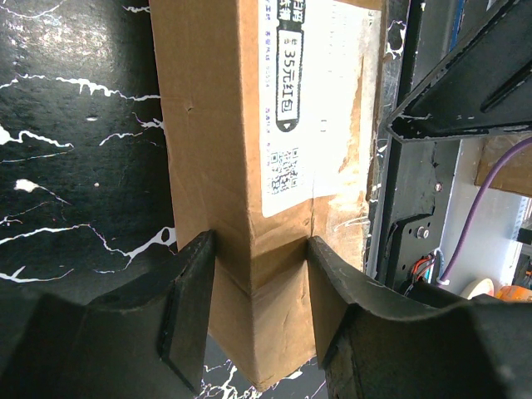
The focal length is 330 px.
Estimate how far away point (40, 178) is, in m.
0.13
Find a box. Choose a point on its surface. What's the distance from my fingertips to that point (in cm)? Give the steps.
Where the fingertips would meet: pixel (263, 244), depth ≈ 14.9 cm
Box: pixel (268, 81), depth ≈ 10.5 cm
Forward = object depth - fingertip depth = 10.5 - 14.9 = -4.4 cm
Right of the fingertips ≈ 0.2 cm
Down from the fingertips ≈ -5.9 cm
Total distance = √(forward² + right² + down²) = √((-4.4)² + 0.2² + (-5.9)²) = 7.4 cm
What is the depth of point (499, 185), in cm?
40.5
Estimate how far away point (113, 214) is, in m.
0.15
